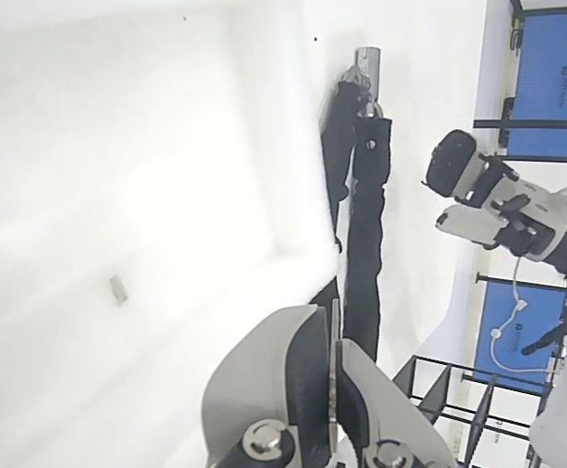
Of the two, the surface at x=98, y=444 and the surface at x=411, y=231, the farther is the surface at x=411, y=231.
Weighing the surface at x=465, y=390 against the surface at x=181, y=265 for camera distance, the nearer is the surface at x=181, y=265.
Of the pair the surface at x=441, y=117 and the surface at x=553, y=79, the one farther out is the surface at x=553, y=79.
